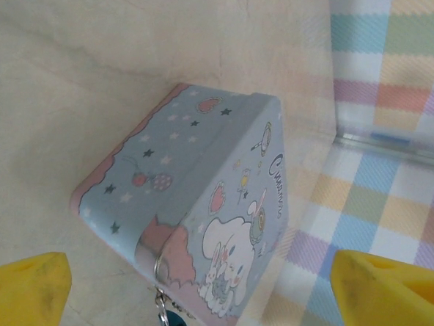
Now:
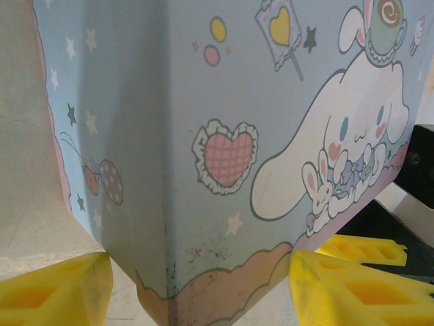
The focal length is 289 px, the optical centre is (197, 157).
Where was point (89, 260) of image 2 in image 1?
on the gripper
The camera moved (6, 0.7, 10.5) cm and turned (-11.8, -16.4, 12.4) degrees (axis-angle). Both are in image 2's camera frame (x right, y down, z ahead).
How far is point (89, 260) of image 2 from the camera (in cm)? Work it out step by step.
Same point in image 1: it moves with the camera, so can't triangulate
Depth ≈ 8.2 cm
